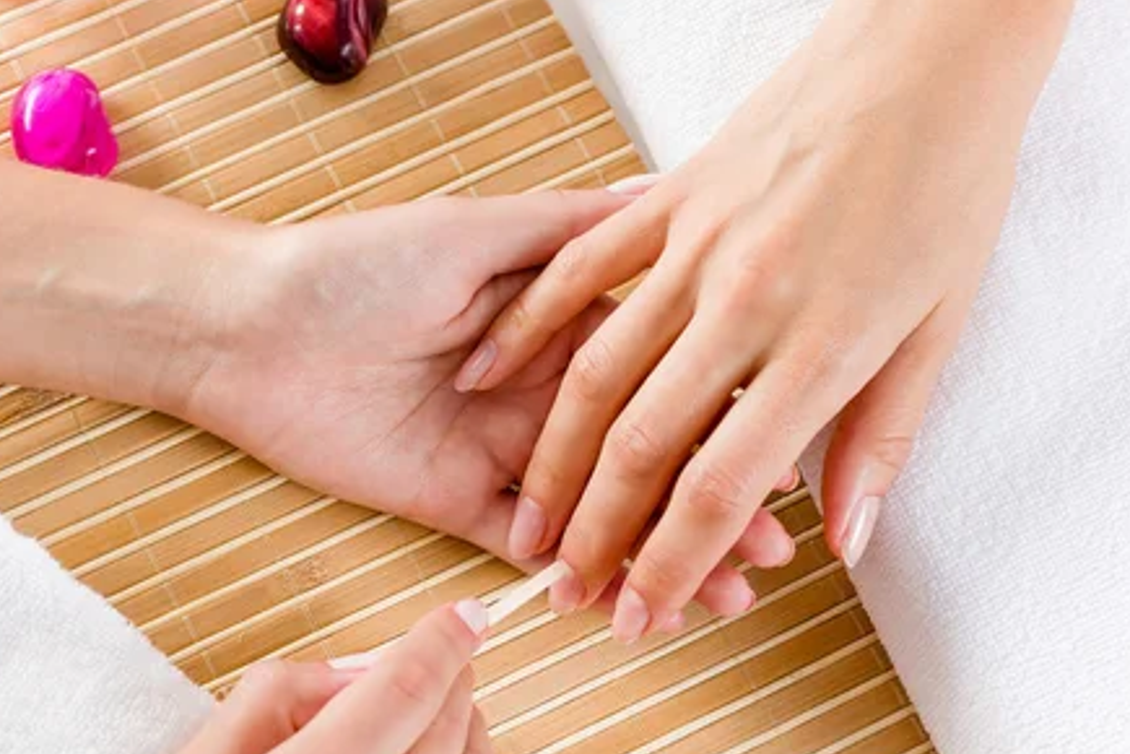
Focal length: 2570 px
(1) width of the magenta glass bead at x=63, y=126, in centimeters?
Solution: around 2.8 cm
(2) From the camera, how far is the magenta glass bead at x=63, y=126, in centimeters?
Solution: around 70.1 cm
